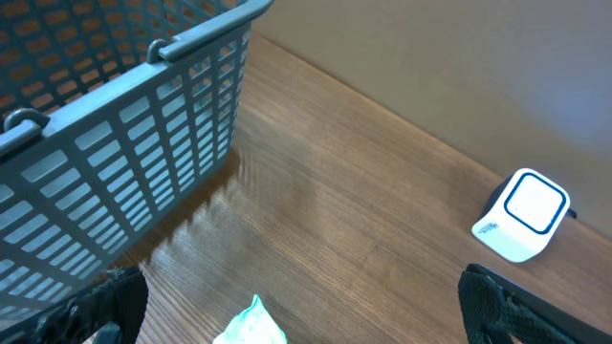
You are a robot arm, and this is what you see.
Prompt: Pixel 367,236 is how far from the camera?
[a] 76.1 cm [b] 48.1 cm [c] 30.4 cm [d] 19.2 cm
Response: [b]

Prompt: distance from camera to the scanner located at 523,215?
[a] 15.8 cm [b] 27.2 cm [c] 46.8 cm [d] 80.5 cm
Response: [c]

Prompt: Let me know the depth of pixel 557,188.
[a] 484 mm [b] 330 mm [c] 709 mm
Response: [a]

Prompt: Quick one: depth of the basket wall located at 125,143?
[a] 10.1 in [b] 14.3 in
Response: [a]

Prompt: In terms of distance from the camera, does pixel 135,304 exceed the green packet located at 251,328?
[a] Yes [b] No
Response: [b]

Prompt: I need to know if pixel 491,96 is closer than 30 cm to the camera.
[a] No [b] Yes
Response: [a]

